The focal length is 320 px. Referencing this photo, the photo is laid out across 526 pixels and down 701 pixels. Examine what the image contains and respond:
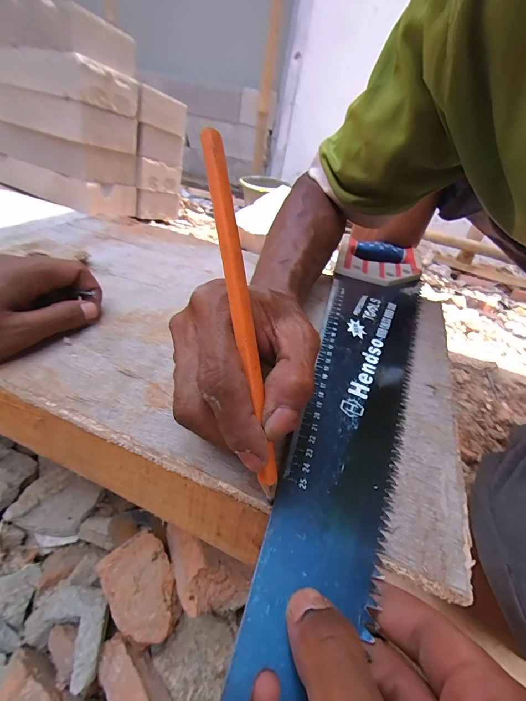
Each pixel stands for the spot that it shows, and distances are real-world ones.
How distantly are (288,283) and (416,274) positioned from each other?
0.844ft

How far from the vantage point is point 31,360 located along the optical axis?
218mm

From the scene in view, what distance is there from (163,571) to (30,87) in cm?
133.5

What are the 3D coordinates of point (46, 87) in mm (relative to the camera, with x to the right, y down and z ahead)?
(-607, -737, 906)

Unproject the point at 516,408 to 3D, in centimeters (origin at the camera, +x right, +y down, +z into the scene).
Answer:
(51.5, 11.7, 65.4)

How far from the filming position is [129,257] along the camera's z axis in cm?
37.8

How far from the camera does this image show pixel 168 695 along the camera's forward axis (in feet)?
0.894

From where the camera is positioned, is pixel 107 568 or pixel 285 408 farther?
pixel 107 568

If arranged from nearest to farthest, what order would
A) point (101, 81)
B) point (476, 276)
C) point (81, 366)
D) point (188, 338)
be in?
point (188, 338) < point (81, 366) < point (101, 81) < point (476, 276)

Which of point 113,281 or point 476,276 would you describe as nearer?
point 113,281

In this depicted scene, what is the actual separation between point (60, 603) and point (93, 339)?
24.1 cm

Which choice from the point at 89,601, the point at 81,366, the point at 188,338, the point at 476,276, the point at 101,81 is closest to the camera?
the point at 188,338

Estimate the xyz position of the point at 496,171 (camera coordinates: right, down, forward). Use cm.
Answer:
(17.1, -13.1, 23.7)

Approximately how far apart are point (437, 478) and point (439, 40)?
0.262m

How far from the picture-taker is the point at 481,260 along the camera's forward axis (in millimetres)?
1873

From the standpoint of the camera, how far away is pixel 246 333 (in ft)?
0.478

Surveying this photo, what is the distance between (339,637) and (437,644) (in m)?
0.041

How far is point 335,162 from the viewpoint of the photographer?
12.40 inches

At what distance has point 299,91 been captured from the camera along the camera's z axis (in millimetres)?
1898

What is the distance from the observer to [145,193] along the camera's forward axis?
1127 millimetres

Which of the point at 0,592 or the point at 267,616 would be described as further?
the point at 0,592

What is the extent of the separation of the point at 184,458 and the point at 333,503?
80mm

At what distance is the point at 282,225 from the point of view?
0.294 m
